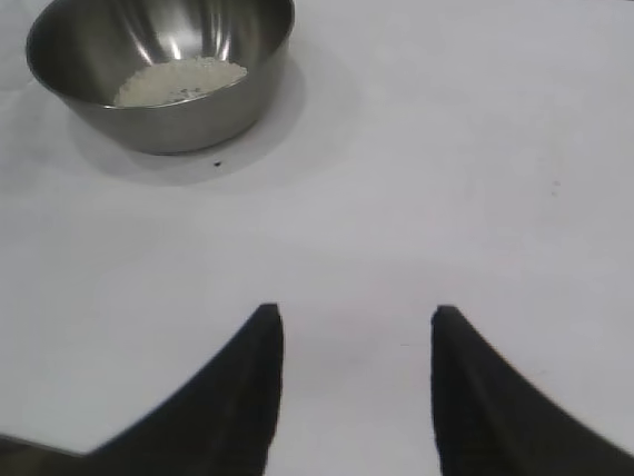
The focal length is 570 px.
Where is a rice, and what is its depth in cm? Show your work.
Location: (179, 80)
Endpoints: (117, 93), (246, 68)
Apparent span = √((246 - 117)² + (93 - 68)²) = 131 px
Physical span ≈ 11.0 cm
Distance = focal length × physical span / apparent span = 570 × 11.0 / 131 = 47.9 cm
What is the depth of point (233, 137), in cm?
45.9
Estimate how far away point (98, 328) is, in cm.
34.8
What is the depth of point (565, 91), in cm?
49.6
